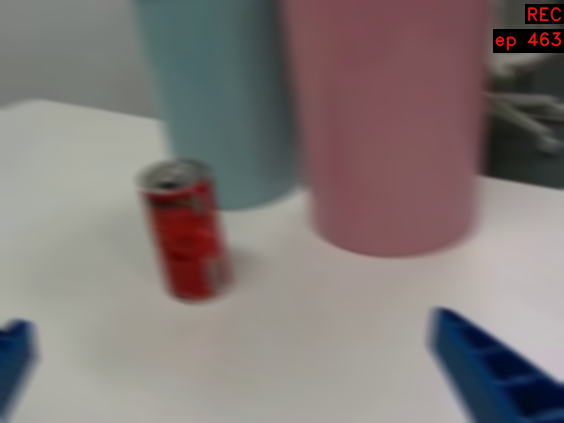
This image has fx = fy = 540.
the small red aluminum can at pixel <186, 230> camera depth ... 15.5 inches
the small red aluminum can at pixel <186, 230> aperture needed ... 2.0 inches
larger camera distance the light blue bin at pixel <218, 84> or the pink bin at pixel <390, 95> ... the light blue bin
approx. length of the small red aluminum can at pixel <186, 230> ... 4.4 inches
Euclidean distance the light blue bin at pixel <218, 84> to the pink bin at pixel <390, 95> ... 6.7 inches
